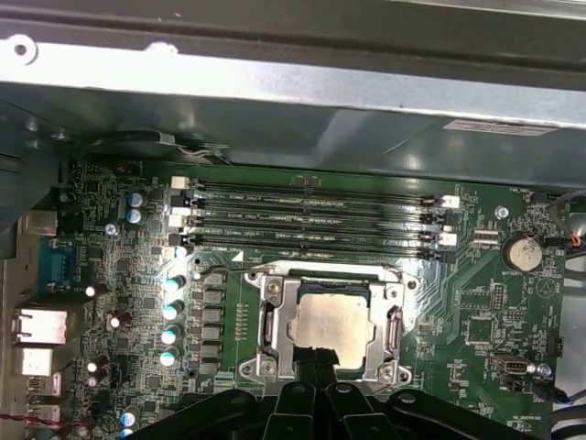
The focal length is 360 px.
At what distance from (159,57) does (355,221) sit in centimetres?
16.6

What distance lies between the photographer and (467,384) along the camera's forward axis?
221mm

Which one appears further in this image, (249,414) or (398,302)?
(398,302)

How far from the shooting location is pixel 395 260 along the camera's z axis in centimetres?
21.5

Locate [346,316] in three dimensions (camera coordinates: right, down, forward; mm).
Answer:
(32, 52, 209)

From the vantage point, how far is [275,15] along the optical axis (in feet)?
0.197

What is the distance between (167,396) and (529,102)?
0.740ft

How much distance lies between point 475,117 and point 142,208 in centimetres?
18.8

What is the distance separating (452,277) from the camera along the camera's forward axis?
0.219 metres

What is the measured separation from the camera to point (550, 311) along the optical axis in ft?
0.730

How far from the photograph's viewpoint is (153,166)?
0.688 ft

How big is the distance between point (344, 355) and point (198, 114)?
0.154 metres

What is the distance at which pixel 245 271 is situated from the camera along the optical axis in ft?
0.693

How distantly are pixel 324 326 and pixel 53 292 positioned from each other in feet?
0.506

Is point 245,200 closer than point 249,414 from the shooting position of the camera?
No

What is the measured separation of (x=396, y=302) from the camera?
8.37 inches

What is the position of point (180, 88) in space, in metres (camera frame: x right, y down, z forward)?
(-0.019, -0.023, 0.061)

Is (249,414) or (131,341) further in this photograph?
(131,341)

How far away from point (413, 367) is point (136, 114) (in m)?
0.202

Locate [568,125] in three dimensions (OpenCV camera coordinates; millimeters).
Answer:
(50, -18, 65)

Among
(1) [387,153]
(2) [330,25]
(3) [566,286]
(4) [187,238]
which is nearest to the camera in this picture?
(2) [330,25]

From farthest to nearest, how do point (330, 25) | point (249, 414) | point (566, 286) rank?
point (566, 286), point (249, 414), point (330, 25)

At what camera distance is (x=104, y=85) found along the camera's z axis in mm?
61
